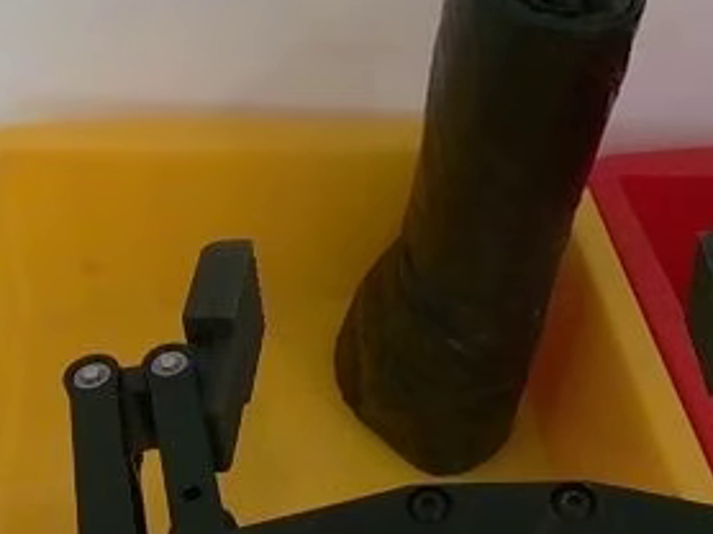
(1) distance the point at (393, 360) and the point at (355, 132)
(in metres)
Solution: It comes to 0.085 metres.
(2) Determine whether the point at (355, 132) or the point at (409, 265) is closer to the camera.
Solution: The point at (409, 265) is closer to the camera.
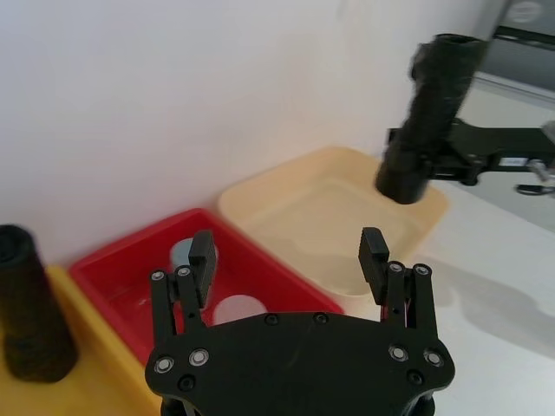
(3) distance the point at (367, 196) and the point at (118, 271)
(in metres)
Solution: It comes to 0.522 metres.
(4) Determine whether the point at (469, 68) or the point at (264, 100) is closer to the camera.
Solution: The point at (469, 68) is closer to the camera.
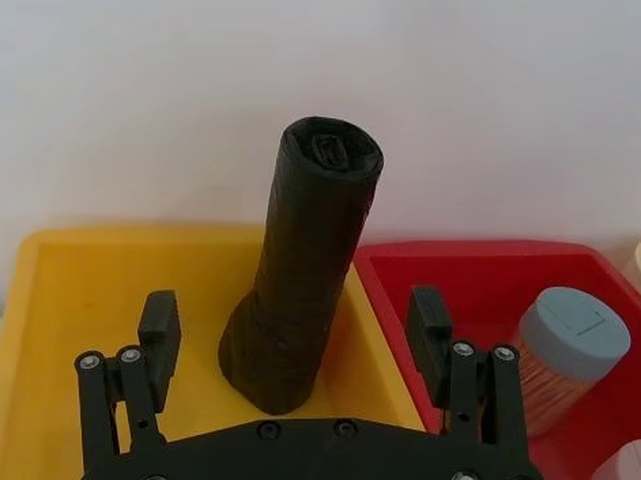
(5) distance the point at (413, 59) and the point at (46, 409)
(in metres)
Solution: It comes to 0.280 metres.
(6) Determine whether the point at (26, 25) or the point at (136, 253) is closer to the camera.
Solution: The point at (26, 25) is closer to the camera.
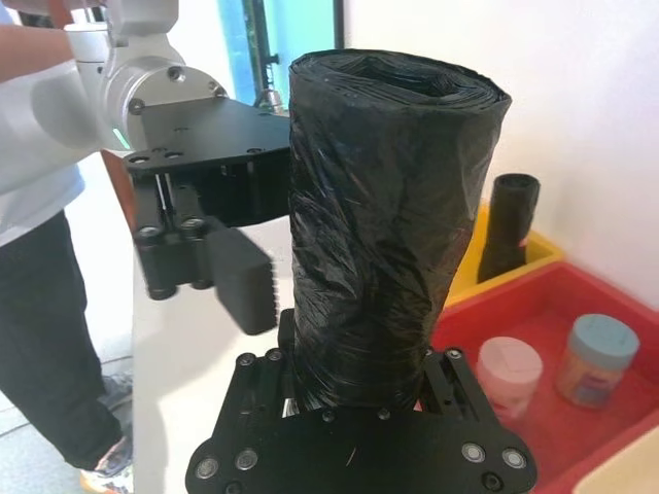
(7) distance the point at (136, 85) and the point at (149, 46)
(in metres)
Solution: It comes to 0.040 metres.
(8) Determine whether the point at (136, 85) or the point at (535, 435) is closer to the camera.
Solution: The point at (136, 85) is closer to the camera.
